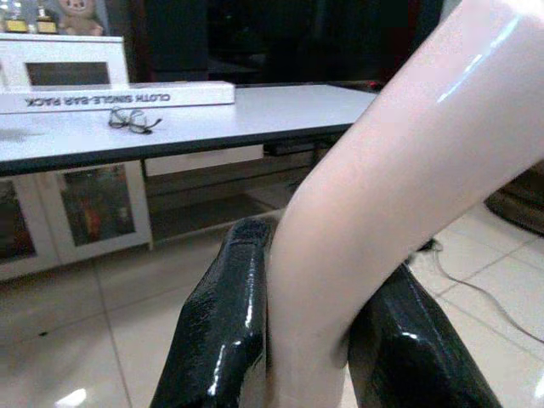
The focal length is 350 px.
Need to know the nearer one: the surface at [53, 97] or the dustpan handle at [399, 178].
The dustpan handle at [399, 178].

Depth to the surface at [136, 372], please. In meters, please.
0.876 m.

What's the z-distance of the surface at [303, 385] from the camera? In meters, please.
0.073 m.

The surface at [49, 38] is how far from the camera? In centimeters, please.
93.0 cm.

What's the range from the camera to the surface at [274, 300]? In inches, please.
2.7 in.

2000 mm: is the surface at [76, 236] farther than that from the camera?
Nope.

